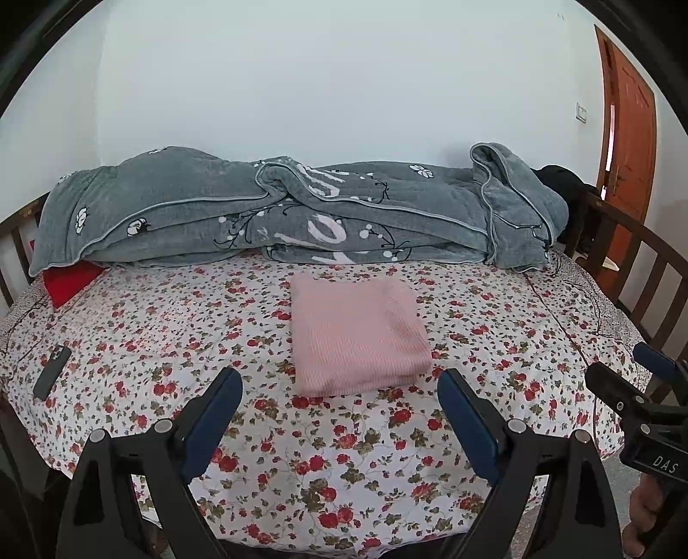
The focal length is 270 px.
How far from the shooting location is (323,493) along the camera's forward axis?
9.73 inches

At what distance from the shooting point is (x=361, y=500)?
0.803ft

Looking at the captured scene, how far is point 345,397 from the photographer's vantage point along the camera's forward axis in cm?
34.2

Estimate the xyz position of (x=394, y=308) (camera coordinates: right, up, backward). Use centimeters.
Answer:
(8.6, -1.5, -41.7)

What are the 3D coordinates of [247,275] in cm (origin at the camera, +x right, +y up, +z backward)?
(-22.6, 5.8, -61.8)

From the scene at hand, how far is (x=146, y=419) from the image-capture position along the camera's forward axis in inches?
10.92

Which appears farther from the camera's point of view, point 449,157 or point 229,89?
point 449,157

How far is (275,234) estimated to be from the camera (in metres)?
0.614

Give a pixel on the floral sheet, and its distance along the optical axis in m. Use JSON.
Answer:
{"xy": [172, 327], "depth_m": 0.443}

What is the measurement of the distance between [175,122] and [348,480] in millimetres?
1155

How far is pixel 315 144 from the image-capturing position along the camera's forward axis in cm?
80.4

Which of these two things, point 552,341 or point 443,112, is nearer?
point 552,341

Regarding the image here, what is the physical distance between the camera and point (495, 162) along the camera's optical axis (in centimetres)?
62.3

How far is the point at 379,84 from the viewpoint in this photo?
2.243 ft

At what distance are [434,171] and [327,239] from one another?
518mm

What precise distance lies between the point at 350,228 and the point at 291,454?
517mm

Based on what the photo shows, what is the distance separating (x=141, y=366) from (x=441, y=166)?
107.9 centimetres

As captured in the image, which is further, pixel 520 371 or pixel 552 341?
pixel 552 341
